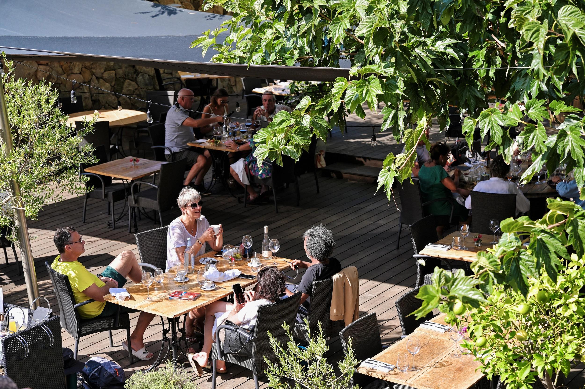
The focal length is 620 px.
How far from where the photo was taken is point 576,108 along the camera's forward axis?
96.0 inches

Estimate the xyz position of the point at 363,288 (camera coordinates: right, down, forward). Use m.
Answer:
(0.73, 0.97, 6.35)

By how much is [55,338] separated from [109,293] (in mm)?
1047

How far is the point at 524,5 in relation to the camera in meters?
2.59

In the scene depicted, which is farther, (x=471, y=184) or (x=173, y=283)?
(x=471, y=184)

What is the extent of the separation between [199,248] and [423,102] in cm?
331

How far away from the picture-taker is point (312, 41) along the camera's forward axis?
11.3 feet

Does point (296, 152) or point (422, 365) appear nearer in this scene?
point (296, 152)

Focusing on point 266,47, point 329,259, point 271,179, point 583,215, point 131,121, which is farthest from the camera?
point 131,121

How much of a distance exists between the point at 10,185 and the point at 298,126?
2.67 m

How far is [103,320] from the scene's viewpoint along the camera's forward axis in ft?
16.4

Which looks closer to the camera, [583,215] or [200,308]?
[583,215]

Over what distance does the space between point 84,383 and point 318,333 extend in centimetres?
175

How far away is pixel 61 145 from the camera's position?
4.66 meters

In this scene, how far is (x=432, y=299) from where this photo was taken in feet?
5.64

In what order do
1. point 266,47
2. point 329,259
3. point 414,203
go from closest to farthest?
point 266,47, point 329,259, point 414,203

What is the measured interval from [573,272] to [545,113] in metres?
0.72

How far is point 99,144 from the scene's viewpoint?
9883mm

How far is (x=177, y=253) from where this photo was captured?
220 inches

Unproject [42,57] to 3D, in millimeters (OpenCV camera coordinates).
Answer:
(-2740, -1505, 6746)

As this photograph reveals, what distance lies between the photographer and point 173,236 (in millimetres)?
5605

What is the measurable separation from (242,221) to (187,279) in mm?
3422

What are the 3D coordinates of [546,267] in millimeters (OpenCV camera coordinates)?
(744, 213, 1807)
